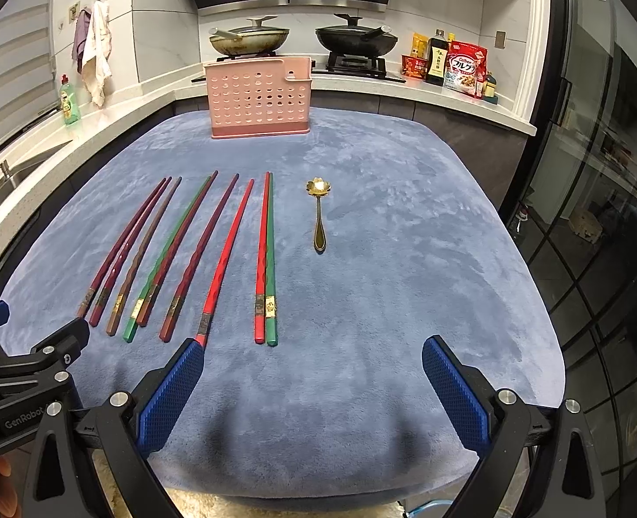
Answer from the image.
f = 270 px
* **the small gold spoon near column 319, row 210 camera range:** 297 mm
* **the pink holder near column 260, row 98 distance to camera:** 406 mm
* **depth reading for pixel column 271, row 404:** 155 mm
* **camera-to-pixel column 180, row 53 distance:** 841 mm
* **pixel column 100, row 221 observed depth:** 271 mm
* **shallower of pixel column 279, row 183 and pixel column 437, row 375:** pixel column 437, row 375
